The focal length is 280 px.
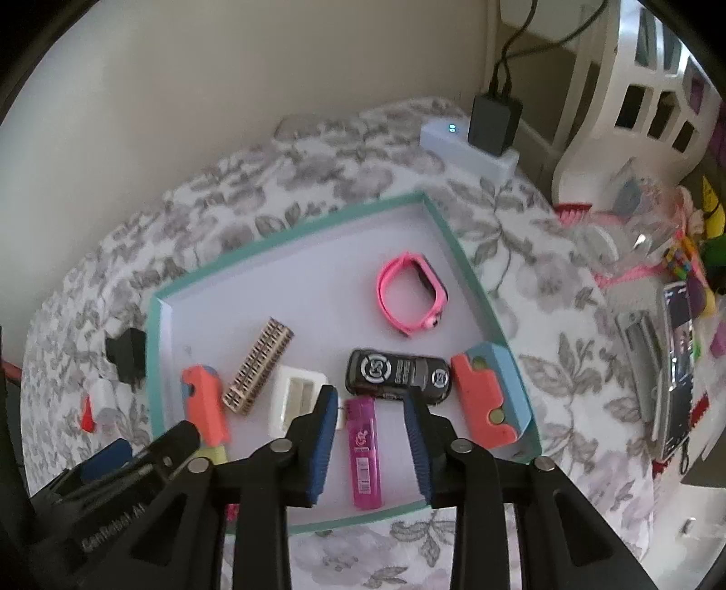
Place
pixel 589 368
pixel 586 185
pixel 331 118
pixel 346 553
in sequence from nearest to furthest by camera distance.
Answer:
1. pixel 346 553
2. pixel 589 368
3. pixel 586 185
4. pixel 331 118

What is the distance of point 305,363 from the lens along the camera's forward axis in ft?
0.706

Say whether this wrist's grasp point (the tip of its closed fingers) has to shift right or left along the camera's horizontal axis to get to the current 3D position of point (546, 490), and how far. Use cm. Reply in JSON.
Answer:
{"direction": "right", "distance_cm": 4.7}

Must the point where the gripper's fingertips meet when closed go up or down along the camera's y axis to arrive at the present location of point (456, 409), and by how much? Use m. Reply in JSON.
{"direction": "down", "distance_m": 0.028}

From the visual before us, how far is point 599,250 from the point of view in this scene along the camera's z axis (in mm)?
222

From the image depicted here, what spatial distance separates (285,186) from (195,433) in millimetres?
280

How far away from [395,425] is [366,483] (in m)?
0.047

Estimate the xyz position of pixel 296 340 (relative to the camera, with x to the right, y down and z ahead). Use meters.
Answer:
(-0.058, 0.017, 0.223)

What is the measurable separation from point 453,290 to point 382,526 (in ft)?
0.638

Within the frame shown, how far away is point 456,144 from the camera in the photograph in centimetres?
25.7

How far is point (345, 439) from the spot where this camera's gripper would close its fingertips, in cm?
8.0

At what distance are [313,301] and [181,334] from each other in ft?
0.491

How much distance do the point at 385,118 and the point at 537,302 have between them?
0.330m

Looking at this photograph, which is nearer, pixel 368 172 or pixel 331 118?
pixel 368 172

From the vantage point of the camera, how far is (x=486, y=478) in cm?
6.1

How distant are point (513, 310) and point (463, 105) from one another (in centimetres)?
43.8

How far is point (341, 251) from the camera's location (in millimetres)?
248

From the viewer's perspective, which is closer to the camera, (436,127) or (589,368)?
(589,368)

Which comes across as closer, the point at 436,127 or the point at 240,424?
the point at 240,424

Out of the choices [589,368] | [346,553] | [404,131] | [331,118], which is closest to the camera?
[346,553]

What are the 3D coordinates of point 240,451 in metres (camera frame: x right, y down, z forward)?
(-0.104, 0.108, 0.194)

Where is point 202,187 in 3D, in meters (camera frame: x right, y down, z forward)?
(-0.249, -0.198, 0.332)

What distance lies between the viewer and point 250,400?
200 mm

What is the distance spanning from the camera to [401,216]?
0.813 feet

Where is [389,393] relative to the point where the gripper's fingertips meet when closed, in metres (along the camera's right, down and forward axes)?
(0.013, 0.012, 0.050)

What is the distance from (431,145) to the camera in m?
0.283

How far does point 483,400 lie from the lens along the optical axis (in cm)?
16.7
